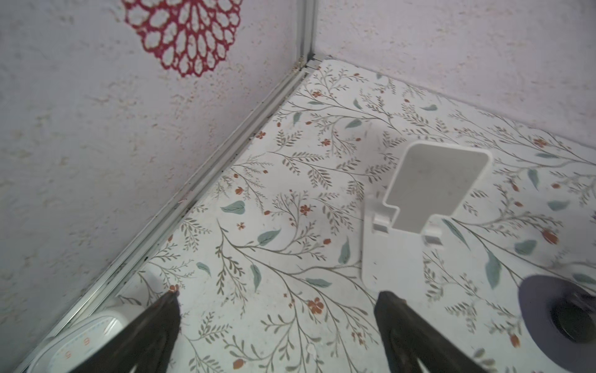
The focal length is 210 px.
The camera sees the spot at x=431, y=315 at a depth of 8.3 inches.
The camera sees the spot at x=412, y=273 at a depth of 9.0 inches.
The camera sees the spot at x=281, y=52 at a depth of 16.5 inches.
